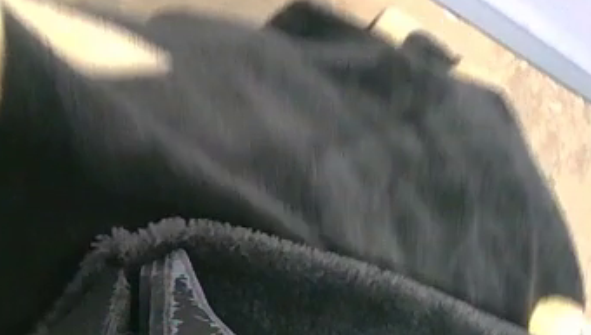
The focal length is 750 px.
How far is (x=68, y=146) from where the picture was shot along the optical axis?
6.30 inches

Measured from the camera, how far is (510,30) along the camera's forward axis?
0.60m

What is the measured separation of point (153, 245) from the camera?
0.15 metres

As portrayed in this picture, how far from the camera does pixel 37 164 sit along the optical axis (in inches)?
6.19

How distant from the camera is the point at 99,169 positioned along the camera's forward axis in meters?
0.16

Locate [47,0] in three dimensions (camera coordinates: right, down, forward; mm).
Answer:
(-122, -82, 353)

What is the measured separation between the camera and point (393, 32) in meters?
0.51

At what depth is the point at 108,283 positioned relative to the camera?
118 mm

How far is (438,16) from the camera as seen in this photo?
54.9cm

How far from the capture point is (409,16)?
0.53 metres
